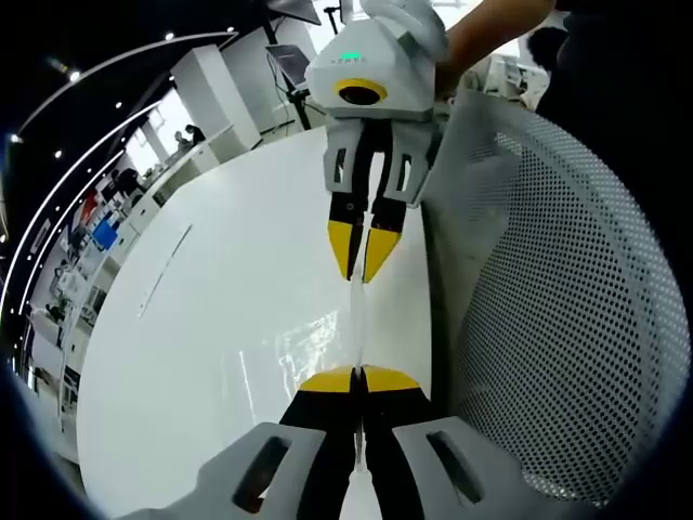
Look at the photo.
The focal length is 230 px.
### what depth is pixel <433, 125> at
12.7 centimeters

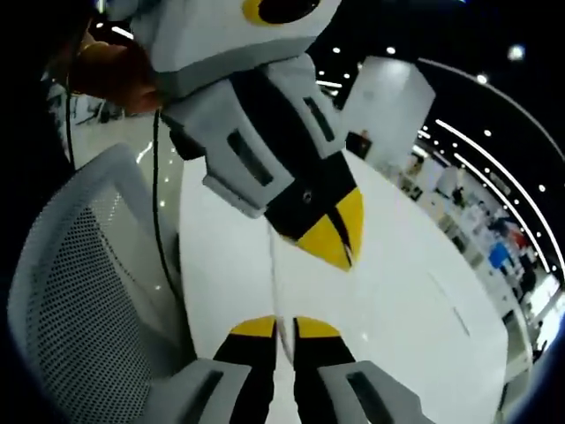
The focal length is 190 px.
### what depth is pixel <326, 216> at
9.9 centimeters

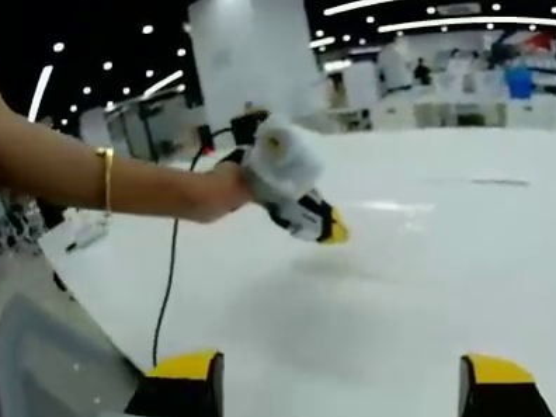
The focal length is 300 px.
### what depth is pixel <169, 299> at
41.7 centimeters

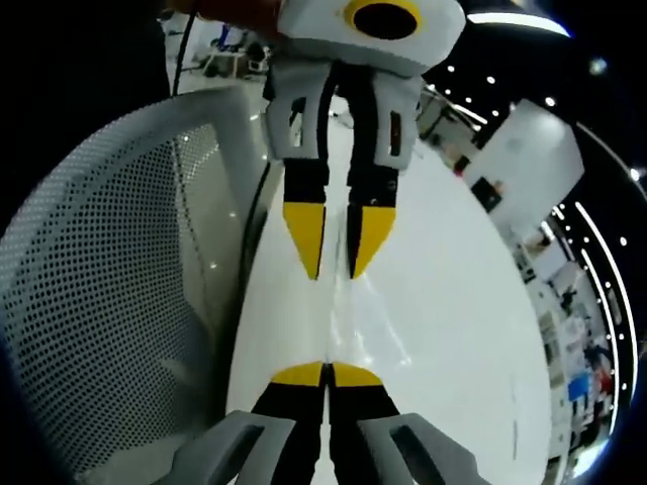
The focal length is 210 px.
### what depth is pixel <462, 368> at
20.7 centimeters

